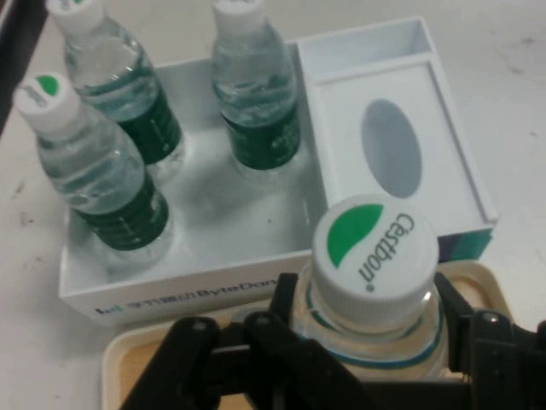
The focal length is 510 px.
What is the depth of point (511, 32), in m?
0.51
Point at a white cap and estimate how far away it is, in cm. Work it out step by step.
Position in the image: (373, 254)
Endpoints: (374, 194), (374, 334)
Span in the image = 334 - 194 = 140 px
Physical span ≈ 3.9 cm
Depth = focal length * physical span / span in the image = 510 * 3.9 / 140 = 14.2 cm
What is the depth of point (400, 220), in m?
0.14
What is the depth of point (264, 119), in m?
0.37
